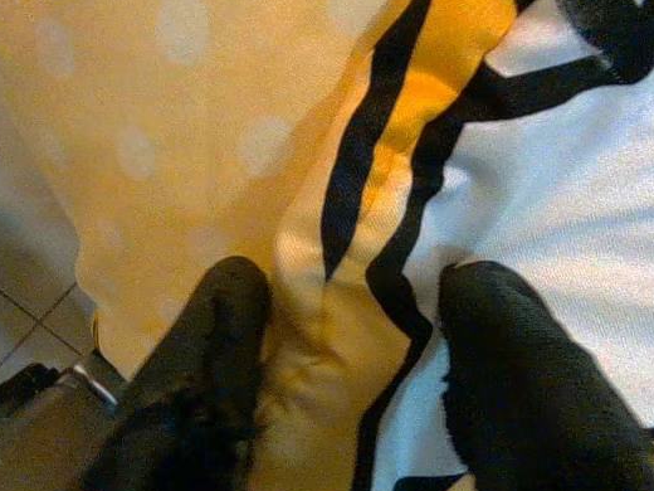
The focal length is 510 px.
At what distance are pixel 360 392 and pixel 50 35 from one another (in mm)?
103

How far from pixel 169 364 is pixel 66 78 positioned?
8.2cm

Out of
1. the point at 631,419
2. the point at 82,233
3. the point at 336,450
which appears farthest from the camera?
the point at 82,233

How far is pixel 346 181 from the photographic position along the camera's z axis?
90 mm

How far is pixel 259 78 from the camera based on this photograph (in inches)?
3.93

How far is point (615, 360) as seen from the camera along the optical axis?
10.7 centimetres

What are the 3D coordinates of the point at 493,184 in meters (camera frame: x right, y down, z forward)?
(0.029, -0.011, 0.090)

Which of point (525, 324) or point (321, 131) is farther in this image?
point (321, 131)

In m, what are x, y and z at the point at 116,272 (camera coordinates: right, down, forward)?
(-0.064, 0.008, 0.153)

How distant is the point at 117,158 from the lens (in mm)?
122

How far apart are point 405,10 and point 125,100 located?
0.066 m

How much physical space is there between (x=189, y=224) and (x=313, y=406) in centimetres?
5.3

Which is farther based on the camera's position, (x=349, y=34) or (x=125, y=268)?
(x=125, y=268)

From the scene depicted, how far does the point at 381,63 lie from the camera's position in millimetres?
87

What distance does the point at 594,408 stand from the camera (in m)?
0.063

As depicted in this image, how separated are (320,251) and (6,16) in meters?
0.091

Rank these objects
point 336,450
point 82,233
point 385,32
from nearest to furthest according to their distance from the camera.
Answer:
point 385,32
point 336,450
point 82,233

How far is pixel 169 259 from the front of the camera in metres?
0.135

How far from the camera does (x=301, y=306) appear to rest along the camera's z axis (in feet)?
0.322

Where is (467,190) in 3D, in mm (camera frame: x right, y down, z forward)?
(25, -10, 90)

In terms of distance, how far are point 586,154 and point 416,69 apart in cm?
3.3

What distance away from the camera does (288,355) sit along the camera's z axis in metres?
0.103

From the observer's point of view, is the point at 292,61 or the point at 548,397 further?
the point at 292,61
